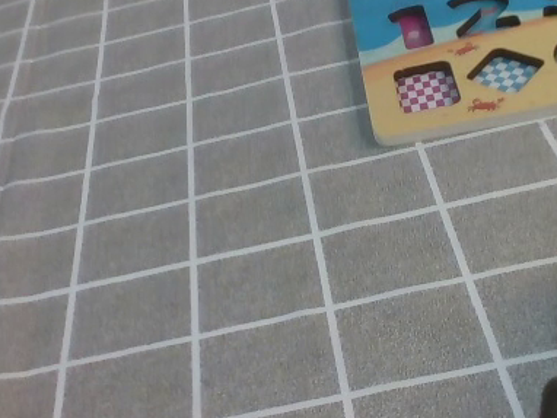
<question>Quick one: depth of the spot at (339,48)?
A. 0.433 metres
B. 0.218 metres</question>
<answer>A.</answer>
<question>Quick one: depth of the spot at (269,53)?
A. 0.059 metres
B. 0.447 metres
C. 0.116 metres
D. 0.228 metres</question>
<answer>B.</answer>
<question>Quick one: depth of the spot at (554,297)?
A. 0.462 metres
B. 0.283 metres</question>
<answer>B.</answer>
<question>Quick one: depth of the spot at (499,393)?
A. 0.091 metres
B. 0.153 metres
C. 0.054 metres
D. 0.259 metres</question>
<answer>D.</answer>
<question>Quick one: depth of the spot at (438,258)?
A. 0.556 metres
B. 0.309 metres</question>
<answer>B.</answer>
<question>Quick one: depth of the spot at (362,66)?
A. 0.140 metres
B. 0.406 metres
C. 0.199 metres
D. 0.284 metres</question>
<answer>B.</answer>
